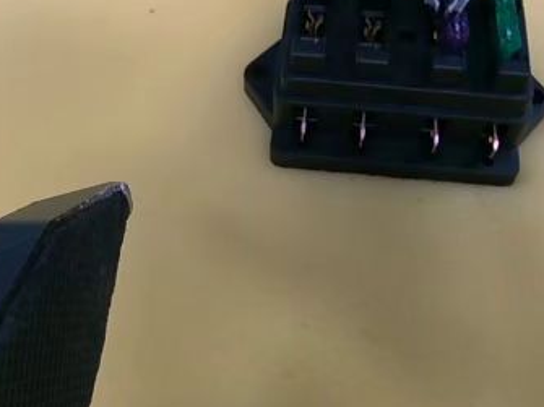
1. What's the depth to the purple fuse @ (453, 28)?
0.150 metres
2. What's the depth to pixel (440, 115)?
0.152 metres
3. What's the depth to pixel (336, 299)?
0.151 metres
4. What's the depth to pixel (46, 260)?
0.071 metres
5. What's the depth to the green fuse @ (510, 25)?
0.148 metres
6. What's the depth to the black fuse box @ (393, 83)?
0.150 metres
